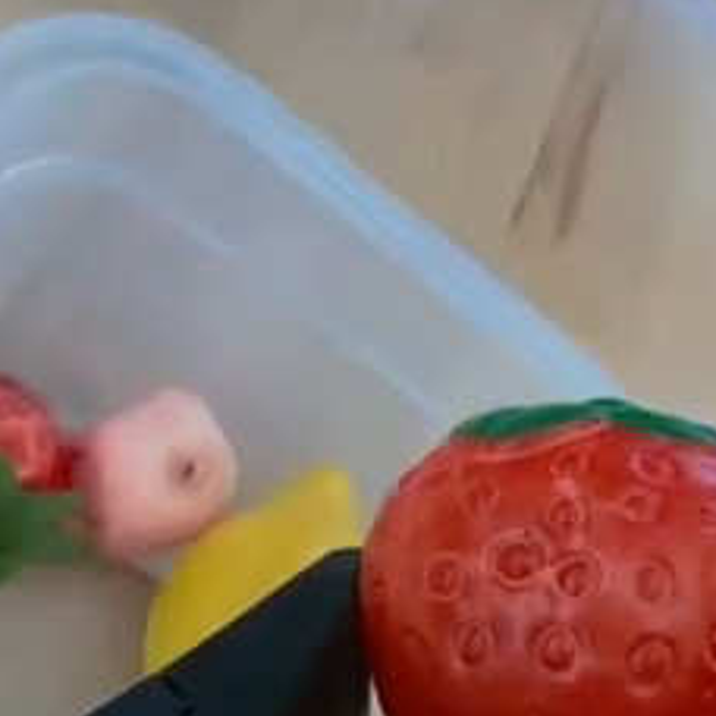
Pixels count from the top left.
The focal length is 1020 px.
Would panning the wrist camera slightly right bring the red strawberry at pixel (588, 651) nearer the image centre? yes
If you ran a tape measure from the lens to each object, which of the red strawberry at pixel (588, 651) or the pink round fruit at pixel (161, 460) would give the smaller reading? the red strawberry
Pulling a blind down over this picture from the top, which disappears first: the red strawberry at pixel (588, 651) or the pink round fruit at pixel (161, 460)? the pink round fruit
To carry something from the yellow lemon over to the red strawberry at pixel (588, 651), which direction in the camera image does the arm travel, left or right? right
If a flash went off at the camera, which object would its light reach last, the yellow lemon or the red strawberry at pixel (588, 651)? the yellow lemon
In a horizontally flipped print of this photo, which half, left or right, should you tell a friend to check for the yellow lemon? right
